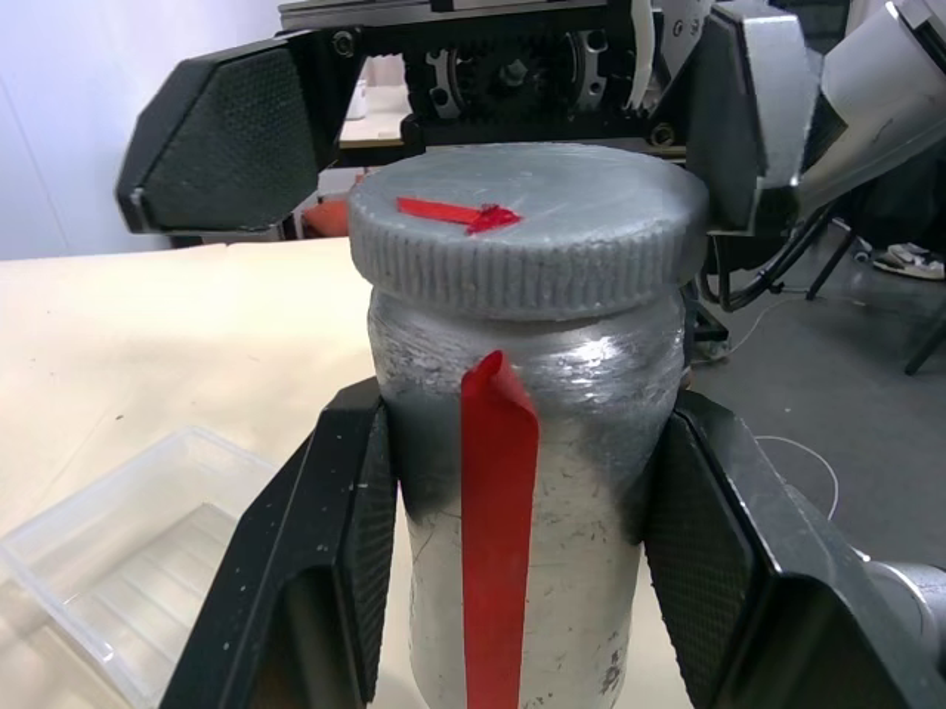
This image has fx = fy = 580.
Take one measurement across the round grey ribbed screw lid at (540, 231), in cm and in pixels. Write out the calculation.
Physical size ≈ 4.3 cm
Endpoints: (351, 231), (704, 231)
Size in pixels = 704 - 351 = 353 px
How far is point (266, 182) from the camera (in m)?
0.093
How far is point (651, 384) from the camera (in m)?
0.072
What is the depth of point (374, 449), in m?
0.076
